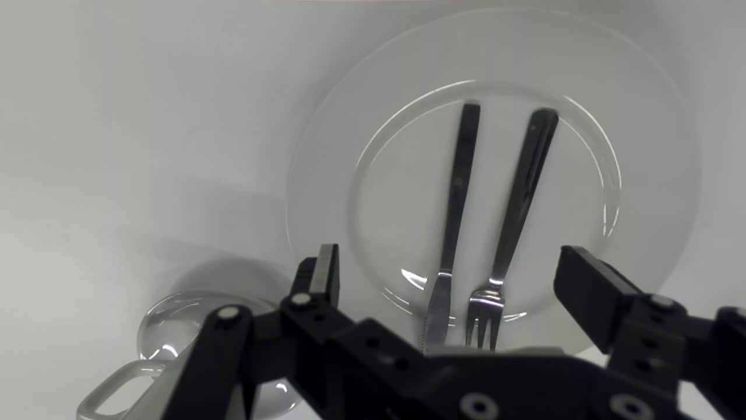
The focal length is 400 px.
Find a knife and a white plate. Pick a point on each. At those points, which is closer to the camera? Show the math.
Knife: pixel (439, 307), depth: about 29.6 cm
White plate: pixel (519, 60), depth: about 23.3 cm
Compare the depths: 23.3 < 29.6
Answer: white plate
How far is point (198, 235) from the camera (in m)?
0.303
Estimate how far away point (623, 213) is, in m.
0.265
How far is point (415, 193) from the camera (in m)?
0.274
